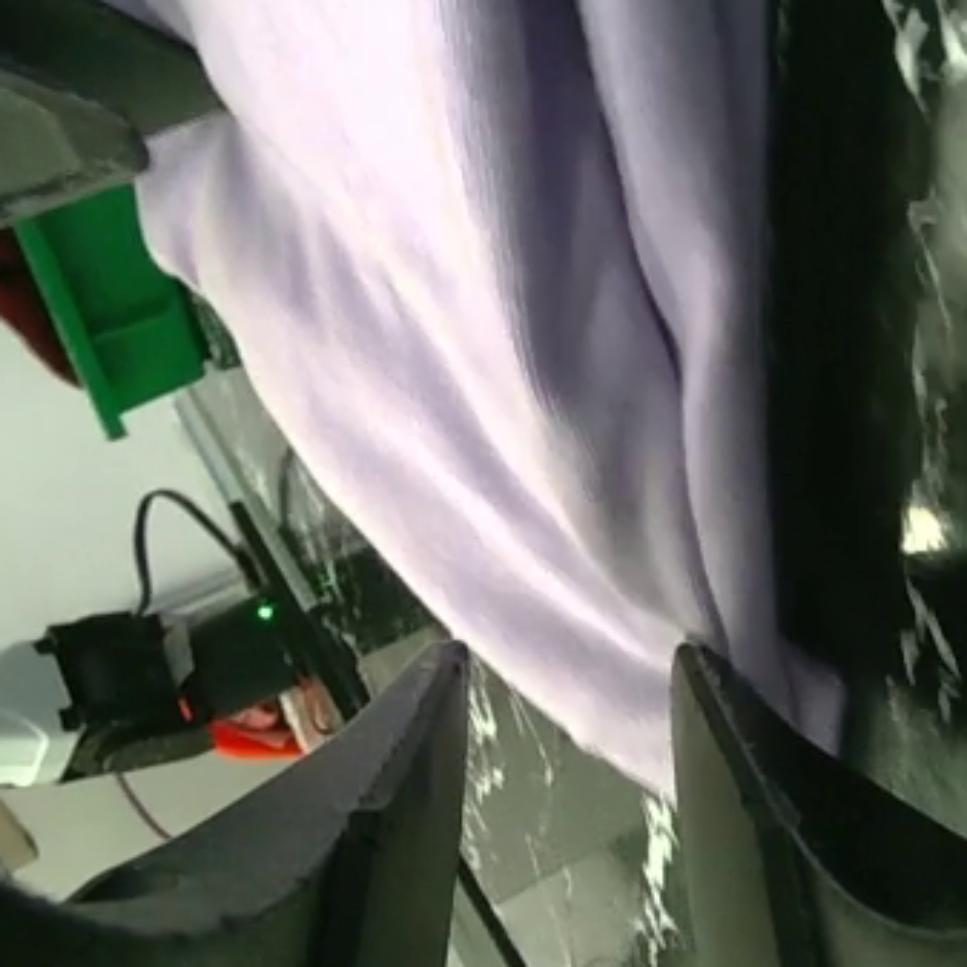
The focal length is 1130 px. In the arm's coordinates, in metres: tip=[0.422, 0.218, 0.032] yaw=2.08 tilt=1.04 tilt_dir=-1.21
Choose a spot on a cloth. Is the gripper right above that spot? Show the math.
Cloth: at (466, 222)
Where the gripper would land: (634, 630)
Offset right in the image ≈ -0.019 m
Offset up in the image ≈ 0.056 m
Image right, in the arm's axes = (cos(yaw), sin(yaw)) = (cos(2.08), sin(2.08)) = (-0.487, 0.873)
Image up, in the arm's axes = (-sin(yaw), cos(yaw)) = (-0.873, -0.487)
Move = offset right · image right + offset up · image up = -0.019 · (-0.487, 0.873) + 0.056 · (-0.873, -0.487) = (-0.040, -0.044) m
Target = tip + move = (0.422, 0.218) + (-0.040, -0.044) = (0.382, 0.174) m
Distance to move = √((-0.040)² + (-0.044)²) = 0.059 m
Lined up (within 0.02 m)? 0.059 ≥ 0.02, so no
